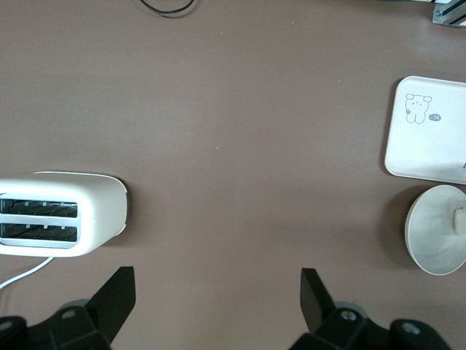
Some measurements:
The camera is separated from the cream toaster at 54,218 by 47.8 cm.
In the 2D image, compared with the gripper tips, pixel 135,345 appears lower.
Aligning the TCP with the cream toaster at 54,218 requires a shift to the left.
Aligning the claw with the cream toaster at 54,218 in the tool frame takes 29.8 cm to the left and 3.4 cm down.
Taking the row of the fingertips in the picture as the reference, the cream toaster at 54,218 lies above it.
